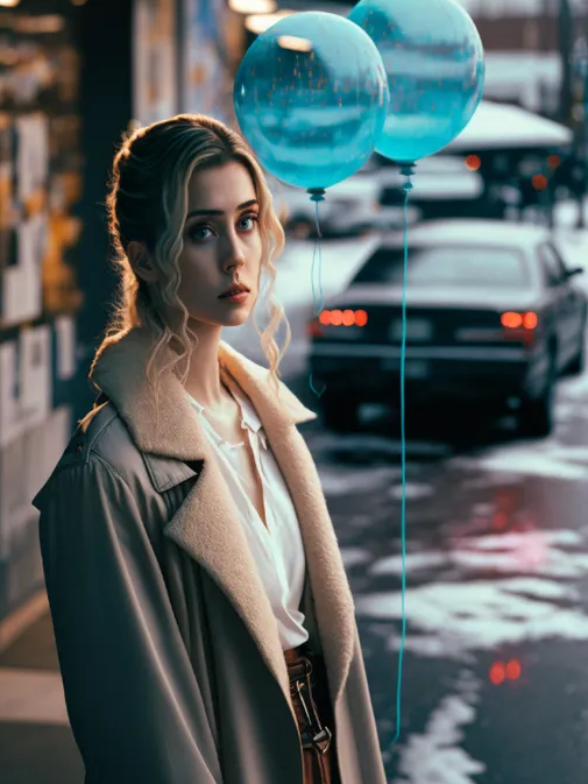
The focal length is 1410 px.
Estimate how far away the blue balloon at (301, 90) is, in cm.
271.3
